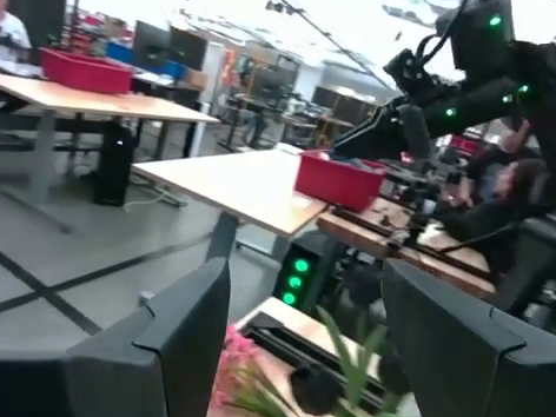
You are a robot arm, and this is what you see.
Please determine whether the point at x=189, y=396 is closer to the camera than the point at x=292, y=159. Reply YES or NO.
YES
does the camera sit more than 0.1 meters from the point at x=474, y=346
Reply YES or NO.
NO
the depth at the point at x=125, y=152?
3.18 meters
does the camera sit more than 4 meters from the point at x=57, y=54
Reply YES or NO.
NO
